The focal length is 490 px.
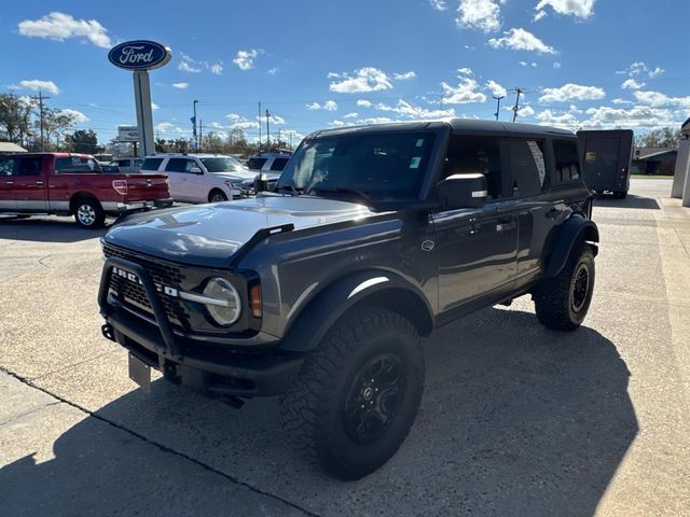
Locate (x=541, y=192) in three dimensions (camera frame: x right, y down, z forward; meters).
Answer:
(1.72, -0.58, 4.24)

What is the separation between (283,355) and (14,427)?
83.5 inches

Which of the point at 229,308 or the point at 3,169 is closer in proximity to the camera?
the point at 229,308

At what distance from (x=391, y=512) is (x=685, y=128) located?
25.1 metres

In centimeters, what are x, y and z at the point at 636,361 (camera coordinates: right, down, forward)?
(249, 88, 414)

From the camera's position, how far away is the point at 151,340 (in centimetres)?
253

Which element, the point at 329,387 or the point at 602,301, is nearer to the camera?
the point at 329,387

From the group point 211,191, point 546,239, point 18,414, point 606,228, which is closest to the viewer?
point 18,414

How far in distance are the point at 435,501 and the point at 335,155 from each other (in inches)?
97.3

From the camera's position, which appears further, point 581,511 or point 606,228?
point 606,228

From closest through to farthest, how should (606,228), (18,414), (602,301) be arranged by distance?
(18,414)
(602,301)
(606,228)

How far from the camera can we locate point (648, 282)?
6.90 metres

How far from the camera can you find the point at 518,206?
3857 millimetres

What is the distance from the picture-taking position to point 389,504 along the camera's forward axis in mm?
2445

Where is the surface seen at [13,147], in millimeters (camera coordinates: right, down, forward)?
(-35349, -11898, 51844)

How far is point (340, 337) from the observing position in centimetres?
245

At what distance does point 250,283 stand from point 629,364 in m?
3.47

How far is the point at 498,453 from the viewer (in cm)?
284

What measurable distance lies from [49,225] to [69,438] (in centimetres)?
1194

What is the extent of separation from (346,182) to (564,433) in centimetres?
219

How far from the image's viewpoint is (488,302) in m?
3.76

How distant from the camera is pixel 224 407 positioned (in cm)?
342

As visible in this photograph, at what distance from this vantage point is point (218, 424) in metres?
3.19
